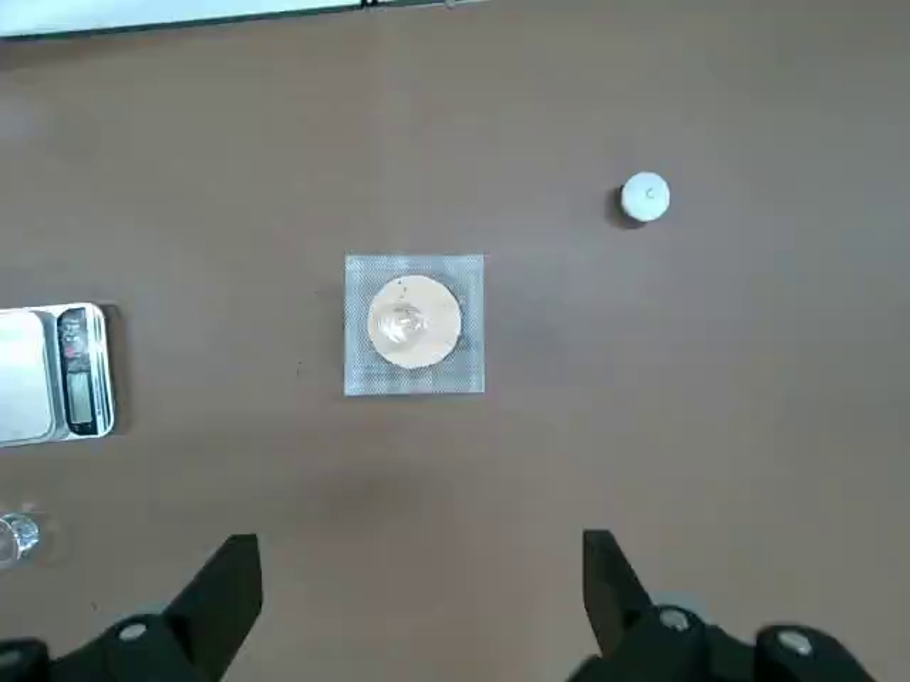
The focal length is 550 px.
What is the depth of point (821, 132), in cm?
61.8
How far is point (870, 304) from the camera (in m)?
0.621
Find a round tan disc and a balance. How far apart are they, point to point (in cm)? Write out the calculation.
Round tan disc: at (415, 313), depth ~ 49.1 cm
Balance: at (54, 368), depth ~ 59.0 cm
Gap across the image ~ 40.2 cm
Depth gap = 59.0 - 49.1 = 9.9 cm
Distance = sqrt(gap across the image**2 + depth gap**2) = sqrt(40.2**2 + 9.9**2) = 41.4 cm
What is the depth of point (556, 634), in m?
0.624
